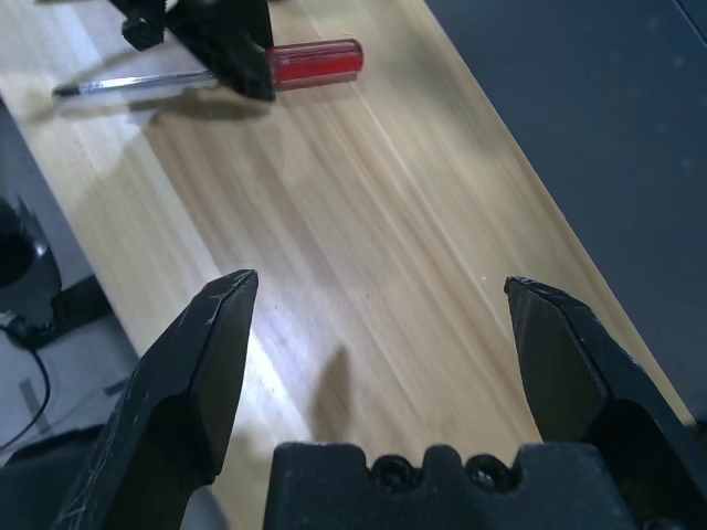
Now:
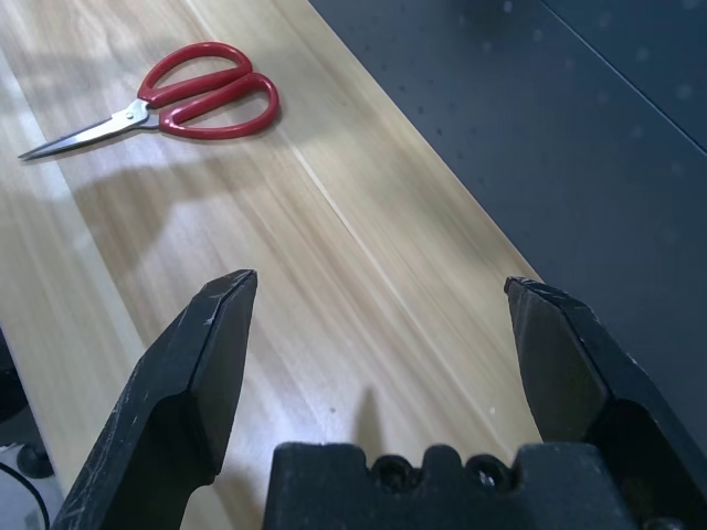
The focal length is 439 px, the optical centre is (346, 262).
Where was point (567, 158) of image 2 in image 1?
[579, 49]
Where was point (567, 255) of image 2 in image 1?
[561, 147]
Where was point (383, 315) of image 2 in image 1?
[394, 189]
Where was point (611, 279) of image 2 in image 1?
[598, 170]
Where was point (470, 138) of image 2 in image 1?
[485, 25]
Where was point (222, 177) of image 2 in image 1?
hidden
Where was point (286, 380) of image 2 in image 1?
[307, 238]
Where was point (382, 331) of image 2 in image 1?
[393, 203]
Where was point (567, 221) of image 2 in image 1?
[567, 113]
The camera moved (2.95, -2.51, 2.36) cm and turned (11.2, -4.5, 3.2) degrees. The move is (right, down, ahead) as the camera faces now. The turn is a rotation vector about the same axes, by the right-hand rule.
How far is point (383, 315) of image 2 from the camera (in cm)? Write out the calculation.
Same point in image 1: (394, 189)
Lens distortion: small
Without the rotation = (394, 189) rotated by (-11.2, 4.5, -3.2) degrees = (427, 272)
Disparity in x = 427 − 383 = 44 px
Pixels from centre = 427 − 346 = 81 px
Depth = (focal length × move right − pixels from centre × move ahead) / disparity = (439 × 2.95 − 81 × 2.36) / 44 = (1295.05 − 191.16) / 44 = 1103.89 / 44 = 25.1 cm
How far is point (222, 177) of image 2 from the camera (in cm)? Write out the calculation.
Same point in image 1: hidden, so can't triangulate
Depth ≈ 28.4 cm
